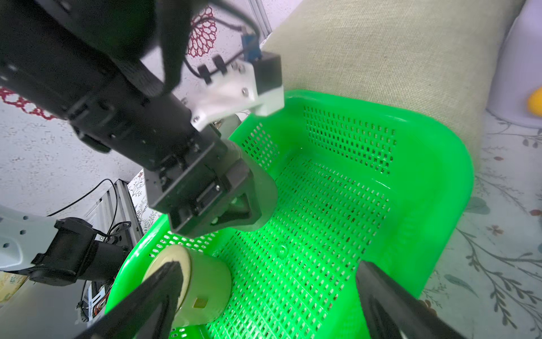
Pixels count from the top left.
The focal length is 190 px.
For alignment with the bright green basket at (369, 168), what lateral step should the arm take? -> right: 14.1 centimetres
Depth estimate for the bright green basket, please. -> around 26.8 centimetres
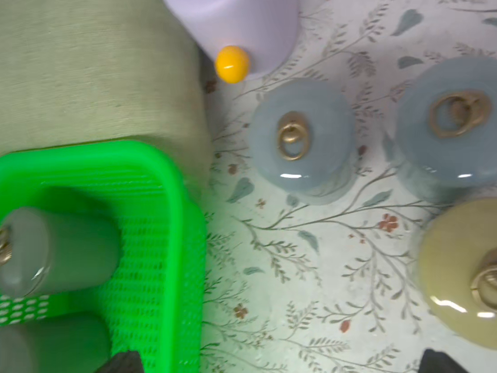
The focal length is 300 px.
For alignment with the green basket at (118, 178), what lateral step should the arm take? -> left: 16.2 centimetres
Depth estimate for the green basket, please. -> around 29.6 centimetres
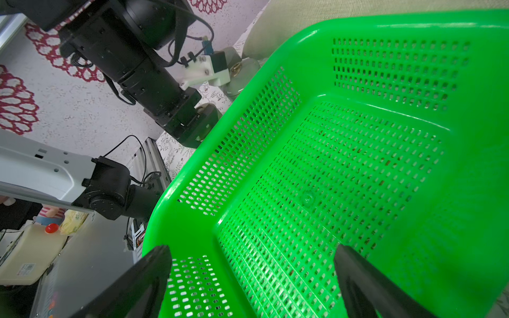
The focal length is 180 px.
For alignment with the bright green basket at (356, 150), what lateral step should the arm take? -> right: 13.7 centimetres
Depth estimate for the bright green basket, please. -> around 23.8 centimetres
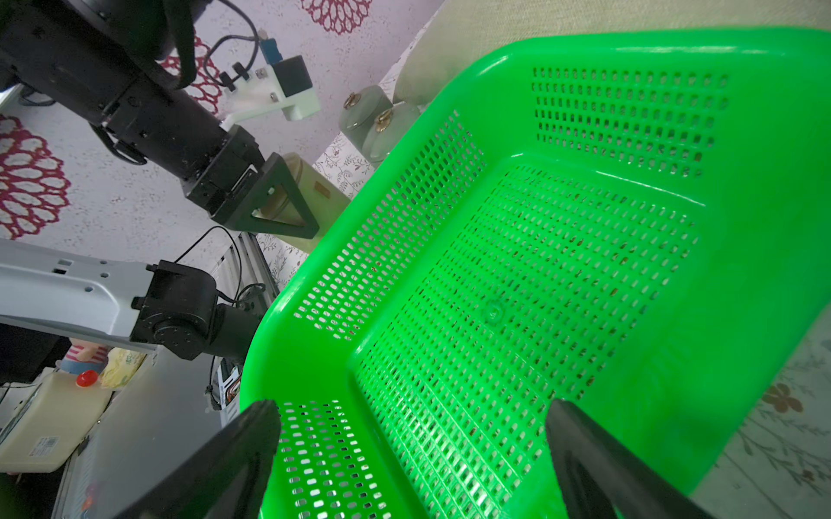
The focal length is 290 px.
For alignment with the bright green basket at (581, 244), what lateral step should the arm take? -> right: 14.1 centimetres
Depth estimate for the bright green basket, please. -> around 24.5 centimetres
